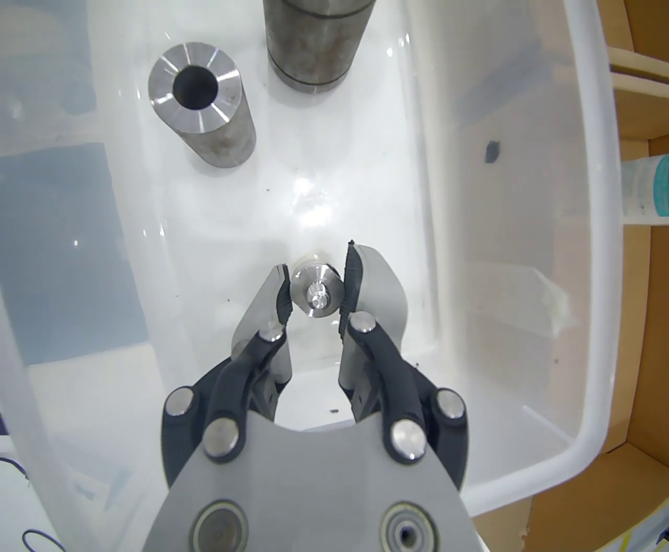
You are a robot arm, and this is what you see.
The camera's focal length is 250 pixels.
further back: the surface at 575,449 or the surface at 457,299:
the surface at 457,299
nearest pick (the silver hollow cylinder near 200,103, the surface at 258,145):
the silver hollow cylinder near 200,103
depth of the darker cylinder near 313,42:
10.8 cm
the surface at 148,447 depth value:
16.5 cm
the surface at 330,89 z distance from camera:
15.0 cm
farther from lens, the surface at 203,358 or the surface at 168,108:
the surface at 203,358
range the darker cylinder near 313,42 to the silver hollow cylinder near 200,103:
5.8 cm
